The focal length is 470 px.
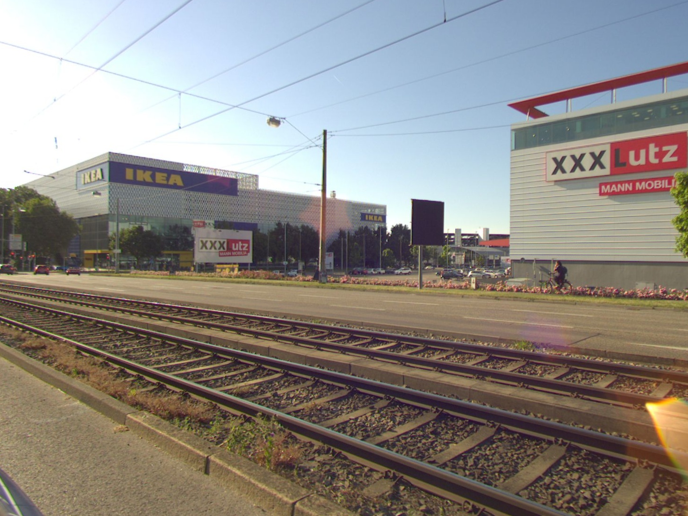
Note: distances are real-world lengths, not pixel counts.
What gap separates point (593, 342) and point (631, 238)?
61300 millimetres

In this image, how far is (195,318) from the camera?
1410 centimetres

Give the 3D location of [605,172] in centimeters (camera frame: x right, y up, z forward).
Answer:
(3629, 1154, 6264)

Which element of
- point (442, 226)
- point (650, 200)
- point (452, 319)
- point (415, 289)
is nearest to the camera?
point (452, 319)

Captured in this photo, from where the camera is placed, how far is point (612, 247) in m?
62.5

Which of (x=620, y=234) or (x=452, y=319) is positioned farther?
(x=620, y=234)

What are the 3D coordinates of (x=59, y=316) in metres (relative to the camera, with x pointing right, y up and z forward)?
(-8.60, -1.70, 14.87)

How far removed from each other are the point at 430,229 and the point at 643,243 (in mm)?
46426

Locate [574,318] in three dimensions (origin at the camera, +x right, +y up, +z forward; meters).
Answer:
(6.84, -1.76, 13.51)

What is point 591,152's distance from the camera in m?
64.0

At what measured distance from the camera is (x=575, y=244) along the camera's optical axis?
217 feet

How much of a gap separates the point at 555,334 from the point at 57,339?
10.5 m

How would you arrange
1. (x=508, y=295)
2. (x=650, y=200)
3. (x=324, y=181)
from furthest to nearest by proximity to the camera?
(x=650, y=200) → (x=324, y=181) → (x=508, y=295)

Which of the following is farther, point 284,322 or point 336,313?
point 336,313

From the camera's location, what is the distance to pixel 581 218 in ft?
215

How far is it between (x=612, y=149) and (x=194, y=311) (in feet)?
212

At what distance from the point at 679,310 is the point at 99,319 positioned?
19762mm

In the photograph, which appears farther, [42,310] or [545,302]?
[545,302]

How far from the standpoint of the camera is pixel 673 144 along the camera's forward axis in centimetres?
5671

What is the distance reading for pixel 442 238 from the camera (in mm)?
28844

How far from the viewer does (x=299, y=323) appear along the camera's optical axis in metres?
11.4

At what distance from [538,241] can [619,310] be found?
56401 millimetres

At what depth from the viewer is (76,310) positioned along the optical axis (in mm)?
15673
